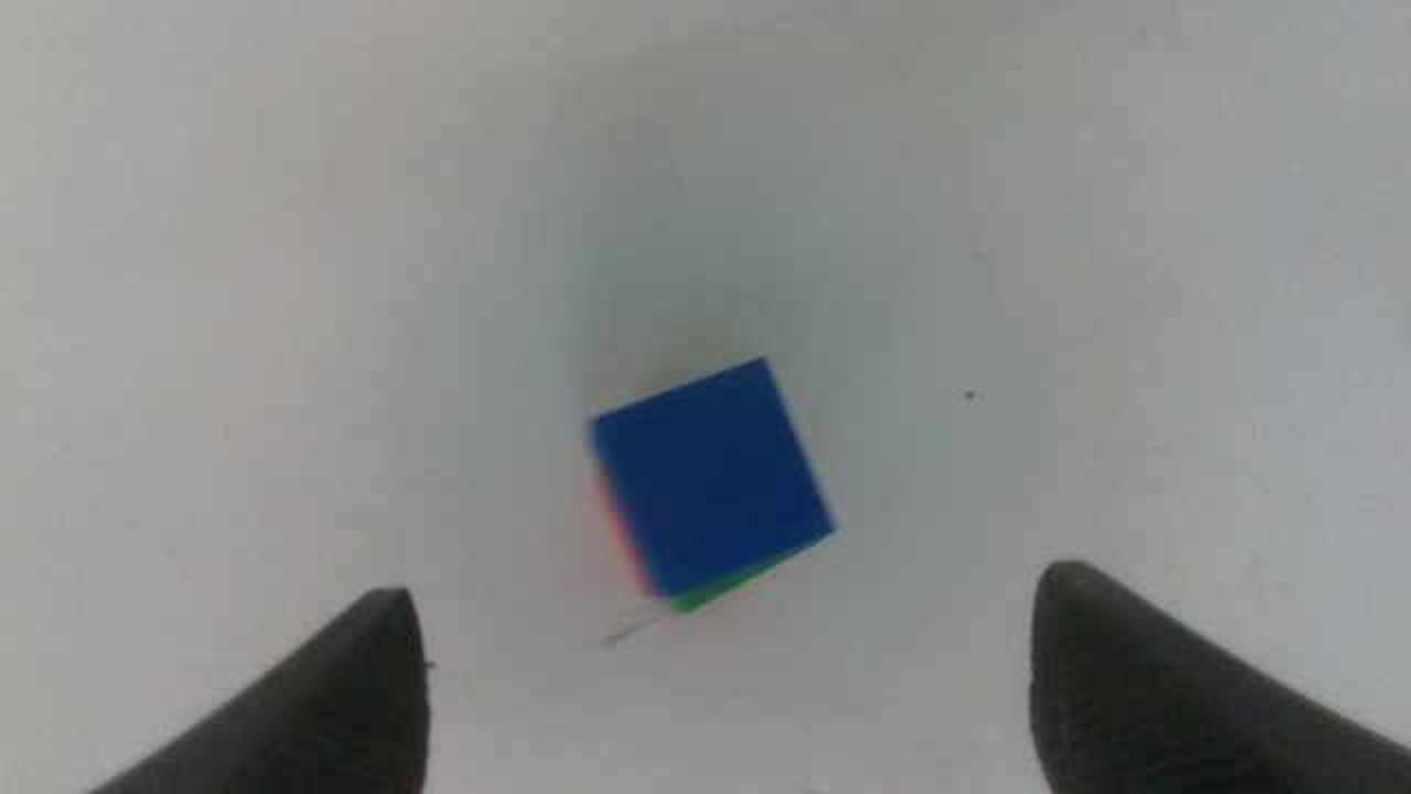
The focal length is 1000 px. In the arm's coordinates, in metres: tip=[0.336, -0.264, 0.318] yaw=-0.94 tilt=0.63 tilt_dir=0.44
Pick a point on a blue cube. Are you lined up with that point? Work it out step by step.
Blue cube: at (711, 477)
Where the gripper would land if lowered straight down: (633, 640)
Error right in the image ≈ 0.013 m
Error up in the image ≈ 0.040 m
Image right, in the arm's axes = (cos(yaw), sin(yaw)) = (cos(-0.94), sin(-0.94)) = (0.590, -0.808)
Image up, in the arm's axes = (-sin(yaw), cos(yaw)) = (0.808, 0.590)
Move = error right × image right + error up × image up = 0.013 × (0.590, -0.808) + 0.040 × (0.808, 0.590) = (0.040, 0.013) m
Goal = tip + move = (0.336, -0.264) + (0.040, 0.013) = (0.376, -0.251) m
Distance to move = √(0.040² + 0.013²) = 0.042 m
Lined up (within 0.02 m)? 0.042 ≥ 0.02, so no
